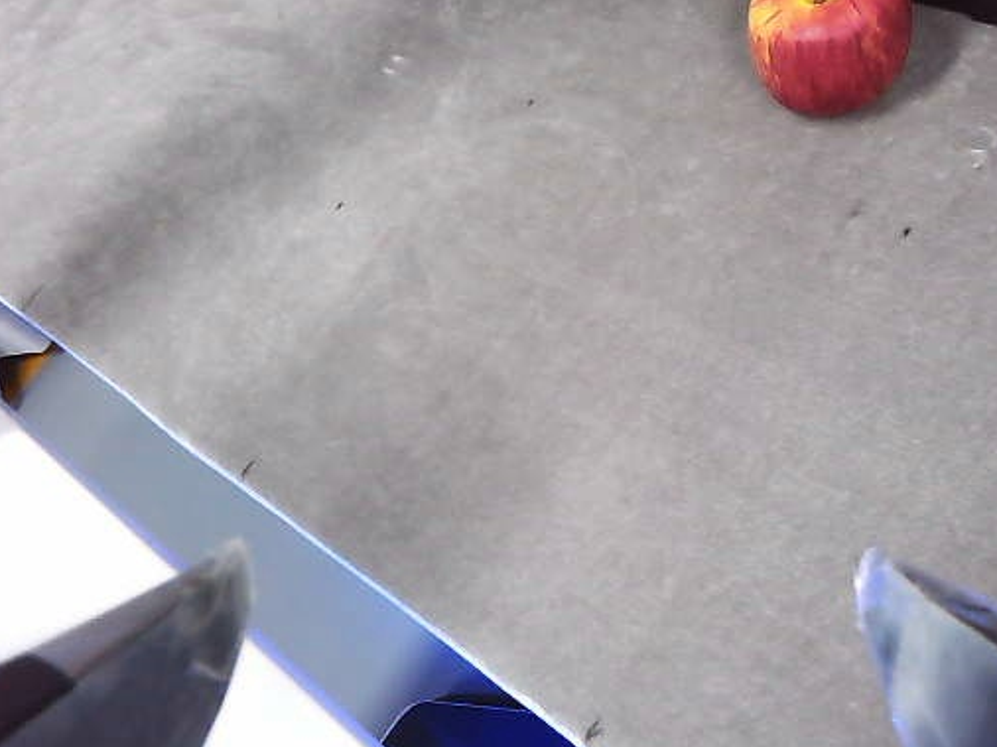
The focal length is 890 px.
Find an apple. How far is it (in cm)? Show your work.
Position in the image: (828, 12)
Endpoints: (749, 24), (911, 24)
Size in pixels = 911 - 749 = 162 px
True size ~ 6.6 cm
Distance from the camera = focal length * true size / size in pixels = 890 * 6.6 / 162 = 36.3 cm
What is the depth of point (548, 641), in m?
0.357
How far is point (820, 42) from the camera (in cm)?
37.1
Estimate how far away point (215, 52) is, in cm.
59.2
